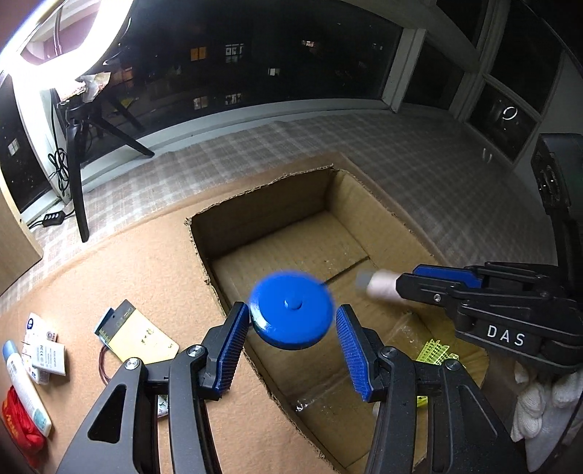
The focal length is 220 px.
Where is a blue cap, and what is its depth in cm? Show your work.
Location: (290, 305)
Opposite edges: (251, 317), (332, 302)
Apparent size = sqrt((332 - 251)**2 + (317 - 302)**2) = 82 px
Real size ~ 4.2 cm
Depth = focal length * real size / apparent size = 220 * 4.2 / 82 = 11.3 cm
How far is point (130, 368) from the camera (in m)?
0.06
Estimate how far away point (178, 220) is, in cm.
20.1
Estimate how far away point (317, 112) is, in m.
0.47
